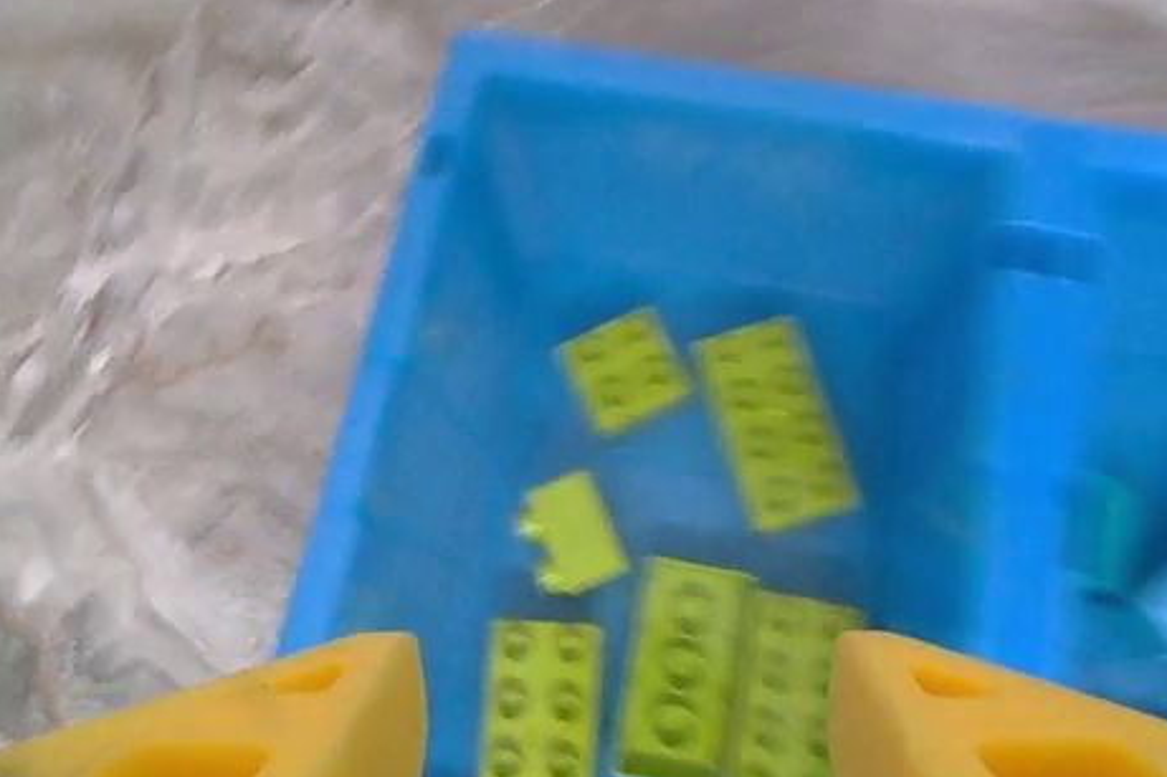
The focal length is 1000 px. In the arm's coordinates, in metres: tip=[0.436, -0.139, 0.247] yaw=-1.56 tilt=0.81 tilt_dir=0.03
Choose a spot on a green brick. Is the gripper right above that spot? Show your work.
Green brick: pixel (687, 623)
Where the gripper would land: (640, 693)
Error right in the picture: about 0.013 m
Error up in the picture: about 0.020 m
Picture right, in the arm's axes = (cos(yaw), sin(yaw)) = (cos(-1.56), sin(-1.56)) = (0.011, -1.000)
Picture up, in the arm's axes = (-sin(yaw), cos(yaw)) = (1.000, 0.011)
Move = error right * picture right + error up * picture up = 0.013 * (0.011, -1.000) + 0.020 * (1.000, 0.011) = (0.020, -0.013) m
New position = tip + move = (0.436, -0.139) + (0.020, -0.013) = (0.456, -0.152) m
Length of the move = sqrt(0.020^2 + (-0.013)^2) = 0.024 m
Lined up (within 0.02 m)? 0.024 >= 0.02, so no
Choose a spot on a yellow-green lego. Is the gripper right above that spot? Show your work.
Yellow-green lego: pixel (540, 730)
Where the gripper would land: (640, 693)
Error right in the picture: about -0.029 m
Error up in the picture: about -0.011 m
Picture right, in the arm's axes = (cos(yaw), sin(yaw)) = (cos(-1.56), sin(-1.56)) = (0.011, -1.000)
Picture up, in the arm's axes = (-sin(yaw), cos(yaw)) = (1.000, 0.011)
Move = error right * picture right + error up * picture up = -0.029 * (0.011, -1.000) + (-0.011) * (1.000, 0.011) = (-0.011, 0.029) m
New position = tip + move = (0.436, -0.139) + (-0.011, 0.029) = (0.425, -0.110) m
Length of the move = sqrt((-0.011)^2 + 0.029^2) = 0.031 m
Lined up (within 0.02 m)? 0.031 >= 0.02, so no
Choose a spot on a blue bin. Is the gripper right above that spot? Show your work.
Blue bin: pixel (1041, 307)
Where the gripper would land: (640, 693)
Error right in the picture: about 0.092 m
Error up in the picture: about 0.083 m
Picture right, in the arm's axes = (cos(yaw), sin(yaw)) = (cos(-1.56), sin(-1.56)) = (0.011, -1.000)
Picture up, in the arm's axes = (-sin(yaw), cos(yaw)) = (1.000, 0.011)
Move = error right * picture right + error up * picture up = 0.092 * (0.011, -1.000) + 0.083 * (1.000, 0.011) = (0.084, -0.091) m
New position = tip + move = (0.436, -0.139) + (0.084, -0.091) = (0.520, -0.230) m
Length of the move = sqrt(0.084^2 + (-0.091)^2) = 0.124 m
Lined up (within 0.02 m)? 0.124 >= 0.02, so no
